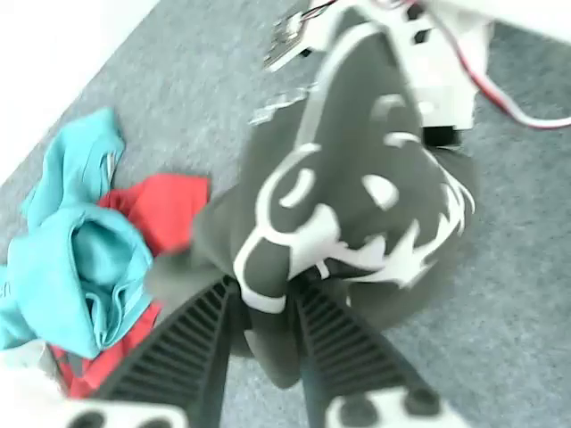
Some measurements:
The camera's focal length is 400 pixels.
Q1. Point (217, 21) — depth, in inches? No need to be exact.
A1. 17in.

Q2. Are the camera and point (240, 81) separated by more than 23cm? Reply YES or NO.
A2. YES

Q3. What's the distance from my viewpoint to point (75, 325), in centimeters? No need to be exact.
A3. Its depth is about 32cm.

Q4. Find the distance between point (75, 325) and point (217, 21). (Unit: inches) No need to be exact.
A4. About 13in.

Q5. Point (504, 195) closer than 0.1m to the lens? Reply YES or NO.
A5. NO

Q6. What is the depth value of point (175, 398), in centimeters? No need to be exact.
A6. Roughly 8cm.

